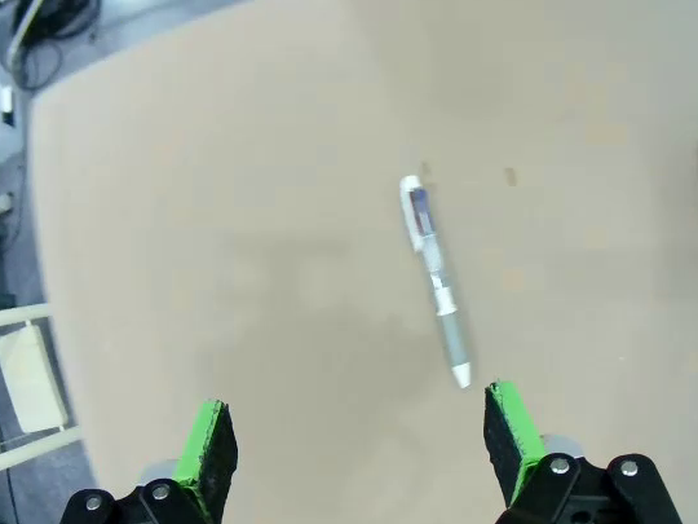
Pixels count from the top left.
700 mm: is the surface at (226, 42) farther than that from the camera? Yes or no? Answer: no
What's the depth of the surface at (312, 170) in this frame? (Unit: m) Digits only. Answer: 0.315
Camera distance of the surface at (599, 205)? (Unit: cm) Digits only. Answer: 29.4
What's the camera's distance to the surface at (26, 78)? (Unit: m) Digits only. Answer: 1.334
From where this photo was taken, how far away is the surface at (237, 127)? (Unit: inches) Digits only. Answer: 12.7
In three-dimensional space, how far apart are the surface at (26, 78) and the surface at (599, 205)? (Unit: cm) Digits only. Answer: 181.8
